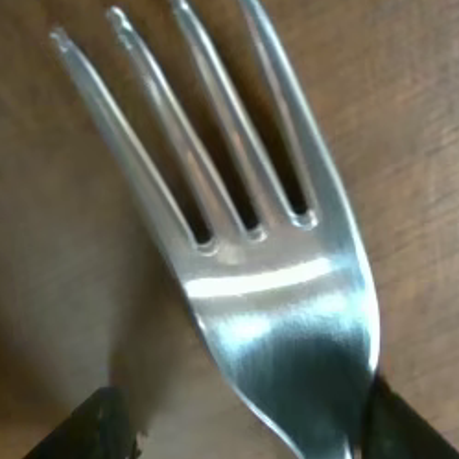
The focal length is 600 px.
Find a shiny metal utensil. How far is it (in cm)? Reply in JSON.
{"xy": [277, 282], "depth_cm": 8.4}
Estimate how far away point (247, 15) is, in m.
0.074
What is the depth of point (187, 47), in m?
0.075
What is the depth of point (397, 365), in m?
0.092
